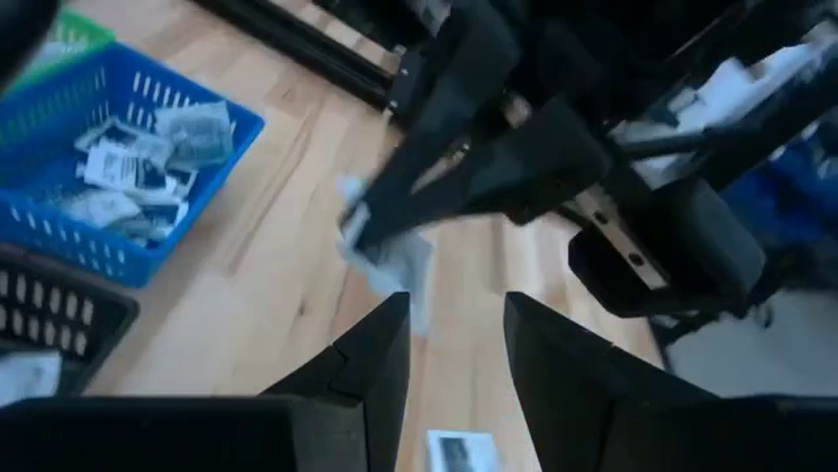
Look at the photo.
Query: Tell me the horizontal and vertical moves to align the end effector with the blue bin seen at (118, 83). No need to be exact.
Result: left: 23 centimetres and up: 6 centimetres
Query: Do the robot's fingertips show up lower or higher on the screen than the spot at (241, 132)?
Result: lower
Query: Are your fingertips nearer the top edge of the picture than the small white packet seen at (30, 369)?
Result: yes
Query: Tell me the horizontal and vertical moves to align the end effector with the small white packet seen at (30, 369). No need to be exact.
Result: left: 19 centimetres and down: 7 centimetres
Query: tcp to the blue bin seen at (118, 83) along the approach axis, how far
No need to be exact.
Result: 22 centimetres
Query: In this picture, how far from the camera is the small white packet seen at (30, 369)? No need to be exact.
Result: 20 centimetres
